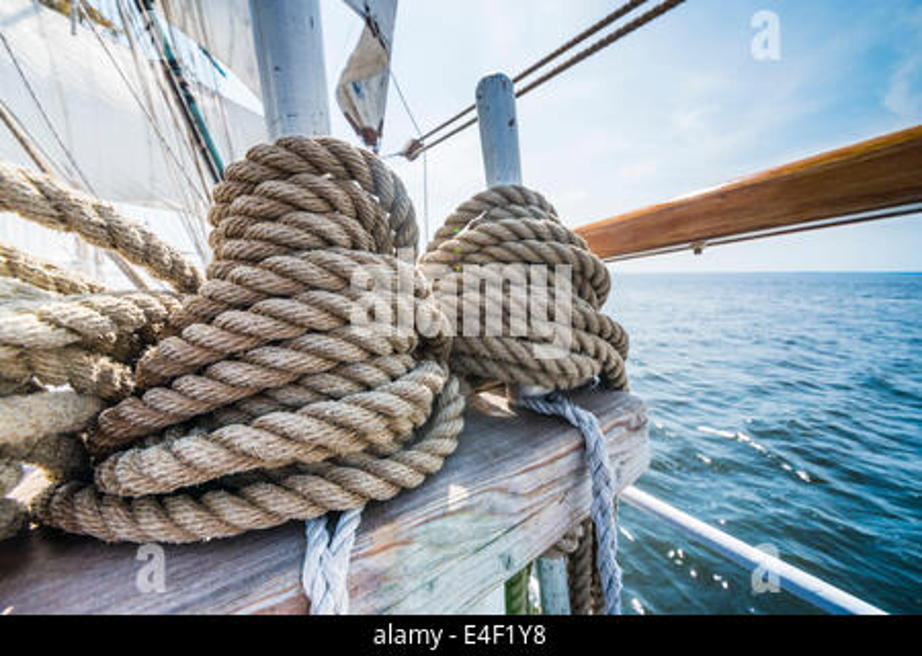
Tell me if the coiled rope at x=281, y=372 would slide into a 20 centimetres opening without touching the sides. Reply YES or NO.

NO

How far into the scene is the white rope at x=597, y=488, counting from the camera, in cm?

Around 42.9 centimetres.

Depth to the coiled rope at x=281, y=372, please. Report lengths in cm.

The coiled rope at x=281, y=372 sits about 34.9 centimetres away.

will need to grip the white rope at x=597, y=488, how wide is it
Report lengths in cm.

Probably around 1.9 centimetres.

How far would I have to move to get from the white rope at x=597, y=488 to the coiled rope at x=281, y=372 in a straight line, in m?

Looks like 0.291 metres.

